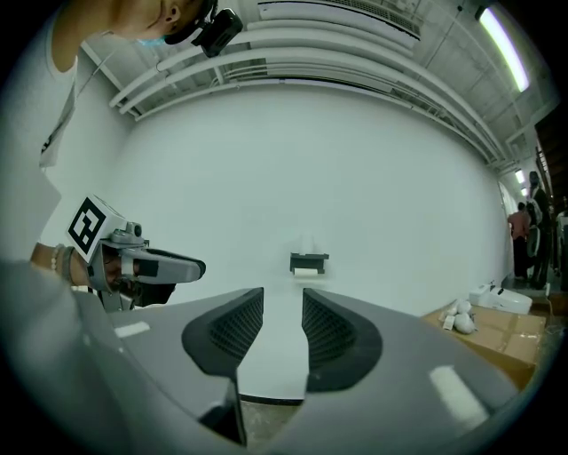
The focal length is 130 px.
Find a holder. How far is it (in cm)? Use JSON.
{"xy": [309, 263], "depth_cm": 63.9}
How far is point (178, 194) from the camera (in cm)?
74.3
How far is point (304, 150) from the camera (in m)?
0.770
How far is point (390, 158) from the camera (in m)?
0.756
